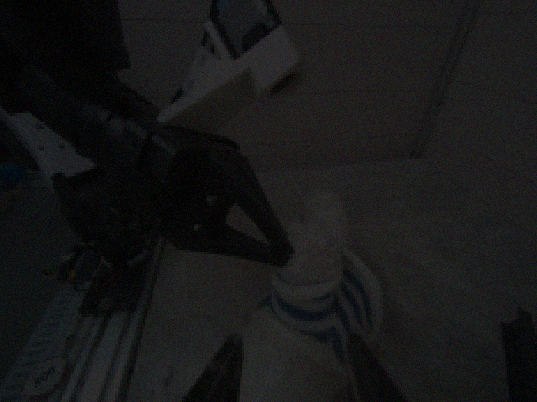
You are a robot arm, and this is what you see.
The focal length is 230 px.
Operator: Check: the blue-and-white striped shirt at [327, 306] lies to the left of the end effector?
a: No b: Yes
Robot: a: No
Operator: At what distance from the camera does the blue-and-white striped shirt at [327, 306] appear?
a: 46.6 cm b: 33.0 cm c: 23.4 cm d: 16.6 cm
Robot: d: 16.6 cm
